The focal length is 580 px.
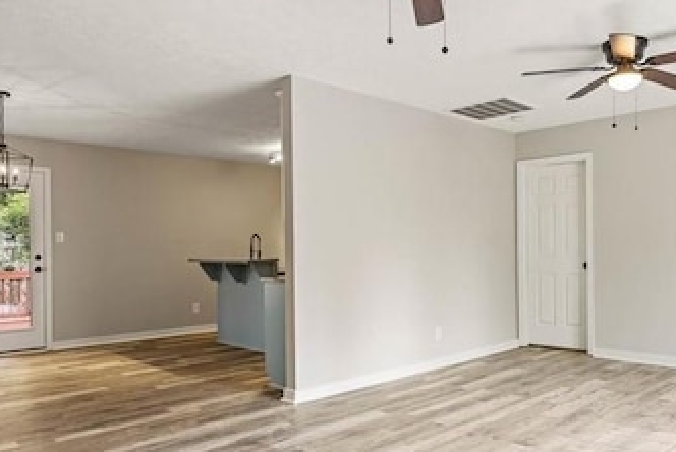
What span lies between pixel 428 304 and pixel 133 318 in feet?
15.0

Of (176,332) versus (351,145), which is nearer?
(351,145)

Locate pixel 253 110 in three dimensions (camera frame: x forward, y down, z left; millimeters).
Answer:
(6043, -1138, 801)

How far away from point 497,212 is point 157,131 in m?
4.07

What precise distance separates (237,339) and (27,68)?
3.85 meters

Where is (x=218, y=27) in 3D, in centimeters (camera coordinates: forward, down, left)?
(384, -124, 72)

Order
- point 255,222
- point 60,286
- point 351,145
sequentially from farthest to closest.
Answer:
point 255,222 → point 60,286 → point 351,145

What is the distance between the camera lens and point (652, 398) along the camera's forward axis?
426cm

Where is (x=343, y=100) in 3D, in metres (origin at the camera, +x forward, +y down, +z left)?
(5.11, -1.07, -0.08)

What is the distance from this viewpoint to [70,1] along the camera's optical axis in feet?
11.5

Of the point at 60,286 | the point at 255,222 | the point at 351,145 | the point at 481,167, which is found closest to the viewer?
the point at 351,145

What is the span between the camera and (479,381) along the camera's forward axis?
502 centimetres

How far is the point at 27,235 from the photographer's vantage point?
7621mm

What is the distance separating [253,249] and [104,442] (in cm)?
511

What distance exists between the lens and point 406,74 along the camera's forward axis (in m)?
4.70

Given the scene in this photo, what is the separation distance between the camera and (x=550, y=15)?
343cm

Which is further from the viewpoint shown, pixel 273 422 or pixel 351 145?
pixel 351 145

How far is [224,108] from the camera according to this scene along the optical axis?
5984 millimetres

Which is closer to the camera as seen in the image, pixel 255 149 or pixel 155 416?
pixel 155 416

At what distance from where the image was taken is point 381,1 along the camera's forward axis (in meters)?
3.33

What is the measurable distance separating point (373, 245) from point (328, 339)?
95 centimetres

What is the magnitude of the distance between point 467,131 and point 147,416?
13.6 feet

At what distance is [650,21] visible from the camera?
3432mm
